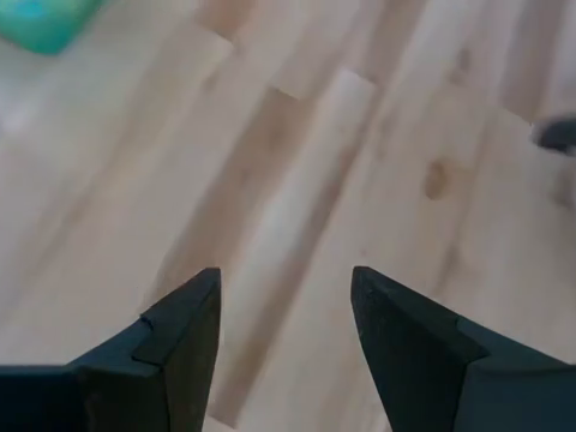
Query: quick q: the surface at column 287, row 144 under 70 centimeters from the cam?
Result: Yes
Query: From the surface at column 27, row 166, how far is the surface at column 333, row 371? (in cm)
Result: The actual distance between the surface at column 27, row 166 and the surface at column 333, row 371 is close to 23.9 centimeters.
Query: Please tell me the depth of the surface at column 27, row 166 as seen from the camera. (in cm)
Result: Measured from the camera, the surface at column 27, row 166 is 23.9 centimeters away.
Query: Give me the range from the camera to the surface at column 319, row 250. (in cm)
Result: The surface at column 319, row 250 has a depth from the camera of 27.2 centimeters.
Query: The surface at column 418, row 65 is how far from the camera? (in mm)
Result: In this image, the depth of the surface at column 418, row 65 is roughly 343 millimeters.
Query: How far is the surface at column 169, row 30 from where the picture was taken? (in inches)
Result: The estimated depth of the surface at column 169, row 30 from the camera is 11.6 inches.
